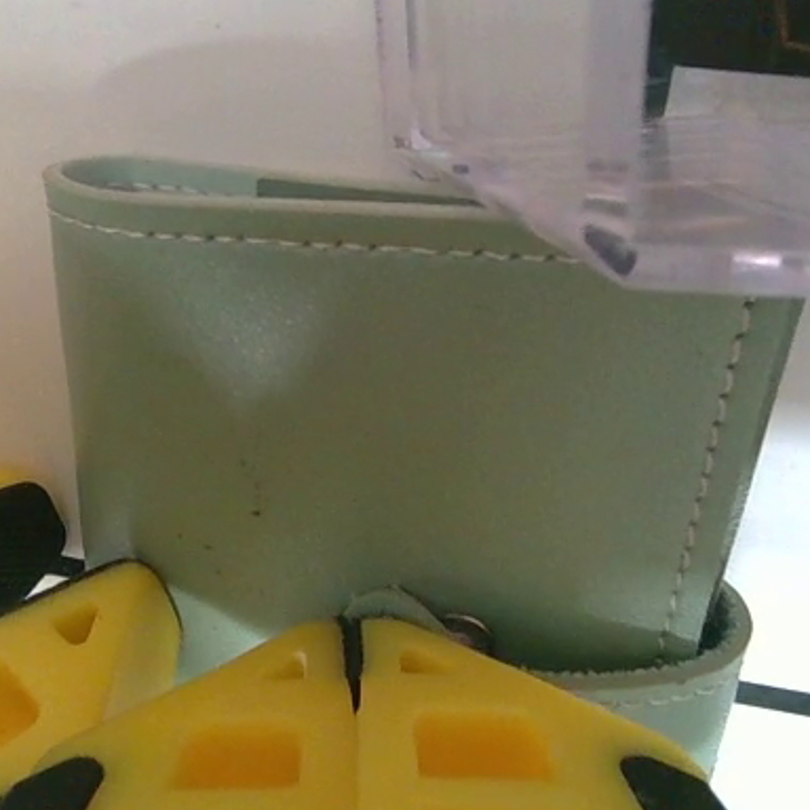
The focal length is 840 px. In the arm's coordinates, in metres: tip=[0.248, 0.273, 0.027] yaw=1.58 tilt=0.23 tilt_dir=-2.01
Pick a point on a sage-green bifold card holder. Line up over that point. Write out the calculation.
Sage-green bifold card holder: pixel (351, 389)
Spot straight below the gripper: (386, 563)
Gap right in the picture: about 0.000 m
Gap up in the picture: about 0.033 m
Picture right, in the arm's axes = (cos(yaw), sin(yaw)) = (cos(1.58), sin(1.58)) = (-0.009, 1.000)
Picture up, in the arm's axes = (-sin(yaw), cos(yaw)) = (-1.000, -0.009)
Move = gap right * picture right + gap up * picture up = 0.000 * (-0.009, 1.000) + 0.033 * (-1.000, -0.009) = (-0.033, 0.000) m
New position = tip + move = (0.248, 0.273) + (-0.033, 0.000) = (0.215, 0.273) m
Length of the move = sqrt((-0.033)^2 + 0.000^2) = 0.033 m
Lined up already (within 0.02 m)? 0.033 >= 0.02, so no
